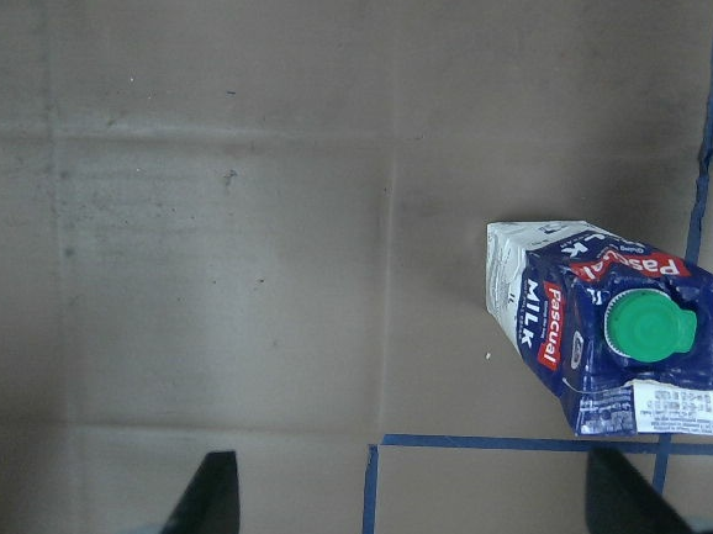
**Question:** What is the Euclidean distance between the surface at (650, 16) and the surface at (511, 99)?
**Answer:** 11.4 cm

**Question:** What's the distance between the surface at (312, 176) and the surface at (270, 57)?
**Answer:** 9.1 cm

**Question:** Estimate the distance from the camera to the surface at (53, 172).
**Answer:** 43.6 cm

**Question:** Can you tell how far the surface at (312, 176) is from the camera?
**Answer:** 43.2 cm

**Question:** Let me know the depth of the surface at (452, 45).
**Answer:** 41.2 cm

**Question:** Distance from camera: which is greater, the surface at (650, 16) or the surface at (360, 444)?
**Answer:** The surface at (360, 444)

